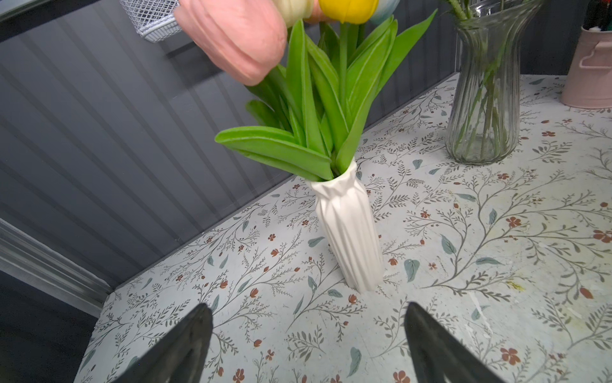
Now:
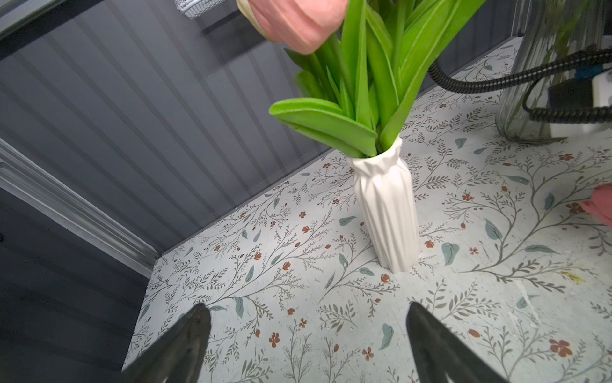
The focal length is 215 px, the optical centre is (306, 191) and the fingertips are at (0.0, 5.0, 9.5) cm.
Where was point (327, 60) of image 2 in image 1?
[279, 90]
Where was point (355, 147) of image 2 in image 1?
[311, 172]
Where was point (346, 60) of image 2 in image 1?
[292, 92]
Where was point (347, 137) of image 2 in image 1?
[301, 163]
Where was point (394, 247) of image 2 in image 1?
[358, 267]
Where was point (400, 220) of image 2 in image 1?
[361, 240]
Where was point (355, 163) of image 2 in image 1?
[314, 187]
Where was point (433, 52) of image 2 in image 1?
[374, 86]
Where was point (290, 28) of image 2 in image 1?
[229, 62]
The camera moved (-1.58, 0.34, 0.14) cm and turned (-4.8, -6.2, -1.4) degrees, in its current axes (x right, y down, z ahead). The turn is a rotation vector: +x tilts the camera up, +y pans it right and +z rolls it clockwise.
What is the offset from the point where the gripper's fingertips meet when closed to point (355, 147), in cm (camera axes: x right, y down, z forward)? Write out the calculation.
Match in image 1: (311, 172)
Lens distortion: small
Corrected for the turn = (311, 172) rotated by (4.8, 6.2, 1.4) degrees = (335, 154)
Parallax in x = 335 - 355 = -20 px
Pixels from centre = 335 - 306 = 29 px
Depth = (focal length · move right - pixels from centre · move ahead) / parallax = (215 · (-1.58) - 29 · 0.14) / (-20) = (-339.7 - 4.06) / (-20) = -343.76 / (-20) = 17.2 cm
Right of the camera ≈ 4.0 cm
Down from the camera ≈ -3.2 cm
Offset = (right, down, depth) - fingertips = (4.0, -3.2, 17.2) - (0.0, 5.0, 9.5) = (4.0, -8.2, 7.7) cm
Between the fingers? no
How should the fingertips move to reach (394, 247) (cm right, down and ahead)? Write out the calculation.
Match in image 1: (358, 267)
Lens distortion: small
Corrected for the turn = (358, 267) rotated by (4.8, 6.2, 1.4) degrees = (380, 251)
Parallax in x = 380 - 394 = -14 px
Pixels from centre = 380 - 306 = 74 px
Depth = (focal length · move right - pixels from centre · move ahead) / parallax = (215 · (-1.58) - 74 · 0.14) / (-14) = (-339.7 - 10.36) / (-14) = -350.06 / (-14) = 25.0 cm
Right of the camera ≈ 10.3 cm
Down from the camera ≈ 6.1 cm
Offset = (right, down, depth) - fingertips = (10.3, 6.1, 25.0) - (0.0, 5.0, 9.5) = (10.3, 1.1, 15.5) cm
Between the fingers? no
